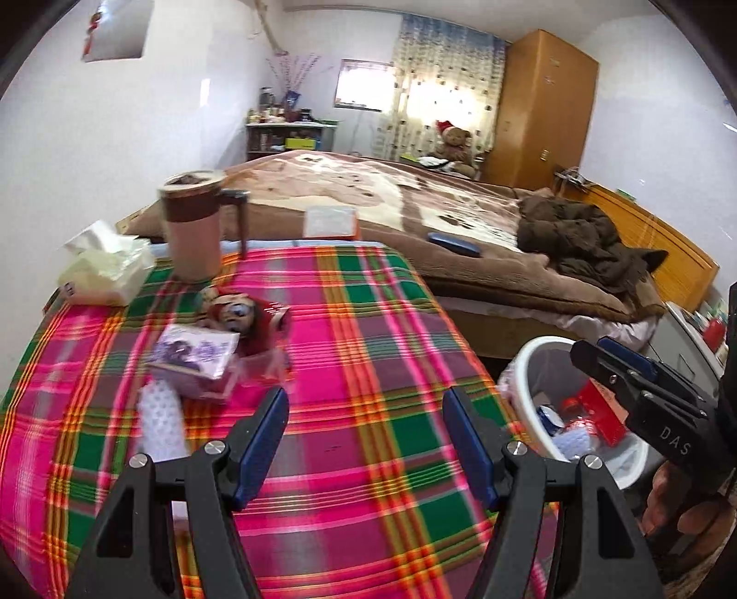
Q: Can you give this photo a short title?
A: Bedroom with a bright checked tablecloth
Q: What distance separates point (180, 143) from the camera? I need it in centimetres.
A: 118.9 cm.
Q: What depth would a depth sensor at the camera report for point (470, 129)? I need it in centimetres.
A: 200.0 cm.
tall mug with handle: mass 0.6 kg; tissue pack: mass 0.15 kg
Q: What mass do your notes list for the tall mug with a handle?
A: 0.6 kg
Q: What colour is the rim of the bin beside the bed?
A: White
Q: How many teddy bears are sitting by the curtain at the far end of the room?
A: One
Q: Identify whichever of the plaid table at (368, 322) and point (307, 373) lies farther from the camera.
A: The plaid table at (368, 322).
